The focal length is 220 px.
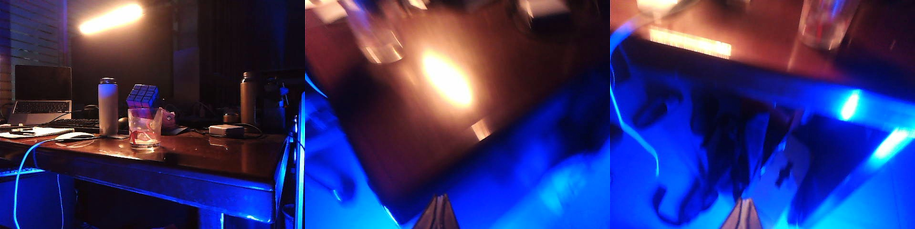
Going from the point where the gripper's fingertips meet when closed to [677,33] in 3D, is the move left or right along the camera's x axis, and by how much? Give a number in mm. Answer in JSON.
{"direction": "left", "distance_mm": 117}

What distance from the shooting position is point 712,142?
1.101 m

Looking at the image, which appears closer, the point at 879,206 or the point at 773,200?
the point at 773,200

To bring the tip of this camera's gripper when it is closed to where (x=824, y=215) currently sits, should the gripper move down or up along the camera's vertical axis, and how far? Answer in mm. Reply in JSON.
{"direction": "down", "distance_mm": 290}

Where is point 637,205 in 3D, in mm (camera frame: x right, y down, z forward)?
(-522, 365, 873)

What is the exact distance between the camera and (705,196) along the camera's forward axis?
92.1 cm

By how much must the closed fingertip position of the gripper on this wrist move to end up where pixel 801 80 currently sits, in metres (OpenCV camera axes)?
(0.056, -0.083, 0.193)

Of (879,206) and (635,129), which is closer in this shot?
(879,206)

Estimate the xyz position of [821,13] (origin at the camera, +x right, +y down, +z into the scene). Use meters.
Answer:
(0.078, -0.143, 0.306)

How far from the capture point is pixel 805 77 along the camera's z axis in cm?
28.6

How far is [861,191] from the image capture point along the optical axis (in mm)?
1036

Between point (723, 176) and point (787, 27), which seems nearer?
point (787, 27)

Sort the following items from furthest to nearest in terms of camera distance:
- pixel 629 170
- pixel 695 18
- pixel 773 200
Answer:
pixel 629 170, pixel 773 200, pixel 695 18

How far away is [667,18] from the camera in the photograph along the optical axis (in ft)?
1.088

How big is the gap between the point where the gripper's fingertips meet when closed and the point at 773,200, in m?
0.716

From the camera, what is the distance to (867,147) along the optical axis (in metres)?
0.457

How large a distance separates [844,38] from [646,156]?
100.6cm

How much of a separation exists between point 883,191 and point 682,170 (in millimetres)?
954

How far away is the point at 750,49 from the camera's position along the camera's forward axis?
0.307 m

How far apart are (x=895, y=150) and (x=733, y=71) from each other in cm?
33.6

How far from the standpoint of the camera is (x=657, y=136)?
1092mm

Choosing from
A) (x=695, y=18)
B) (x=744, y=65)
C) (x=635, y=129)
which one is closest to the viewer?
(x=744, y=65)

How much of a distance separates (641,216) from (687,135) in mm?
408

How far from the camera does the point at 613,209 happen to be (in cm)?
85.1

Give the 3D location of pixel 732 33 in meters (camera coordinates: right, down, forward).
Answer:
(-0.051, -0.122, 0.328)

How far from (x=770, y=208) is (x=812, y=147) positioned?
0.995ft

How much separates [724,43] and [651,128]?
98.3 cm
